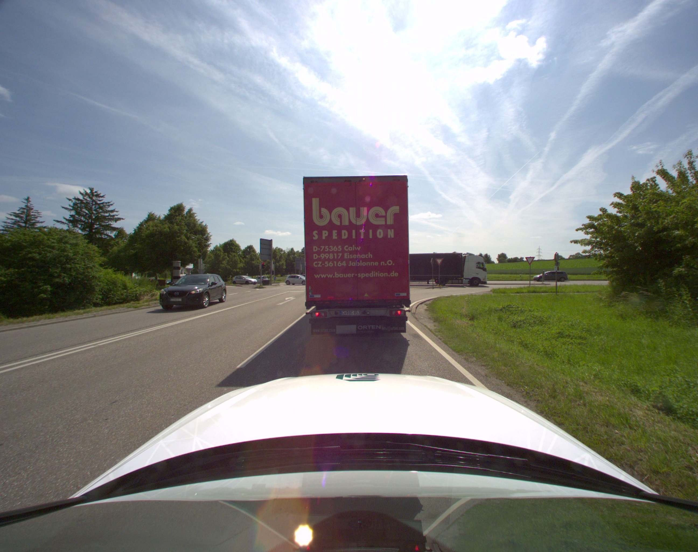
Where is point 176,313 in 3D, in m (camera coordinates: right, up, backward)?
(-7.34, -1.61, -10.82)

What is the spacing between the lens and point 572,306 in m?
12.0

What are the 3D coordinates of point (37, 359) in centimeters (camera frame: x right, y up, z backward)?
(-599, -158, -494)

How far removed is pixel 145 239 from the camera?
1077 inches

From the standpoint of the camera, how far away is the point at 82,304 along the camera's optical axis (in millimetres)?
14779

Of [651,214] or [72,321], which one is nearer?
[651,214]

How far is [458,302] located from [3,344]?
1682 cm

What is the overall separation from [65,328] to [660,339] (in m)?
15.8

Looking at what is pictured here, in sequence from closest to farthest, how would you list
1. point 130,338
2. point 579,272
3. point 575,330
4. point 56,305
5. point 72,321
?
1. point 130,338
2. point 575,330
3. point 72,321
4. point 56,305
5. point 579,272

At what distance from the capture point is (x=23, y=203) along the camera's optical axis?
4500cm

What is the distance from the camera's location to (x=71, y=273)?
45.7 feet

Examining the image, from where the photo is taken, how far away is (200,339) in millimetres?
6289

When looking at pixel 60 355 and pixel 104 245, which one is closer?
pixel 60 355

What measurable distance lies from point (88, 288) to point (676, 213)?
80.0 ft

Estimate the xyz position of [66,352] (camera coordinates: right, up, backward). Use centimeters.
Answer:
(-593, -160, -540)

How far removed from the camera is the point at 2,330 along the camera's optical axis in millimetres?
7386

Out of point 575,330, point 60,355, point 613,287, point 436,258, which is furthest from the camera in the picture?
point 436,258

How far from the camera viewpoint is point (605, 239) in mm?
11269

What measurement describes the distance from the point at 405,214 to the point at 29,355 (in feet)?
27.5

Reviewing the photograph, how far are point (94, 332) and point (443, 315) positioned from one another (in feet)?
34.8

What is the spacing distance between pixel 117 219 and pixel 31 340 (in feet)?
195

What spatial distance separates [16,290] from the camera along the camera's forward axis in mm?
12759

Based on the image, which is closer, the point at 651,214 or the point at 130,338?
the point at 130,338
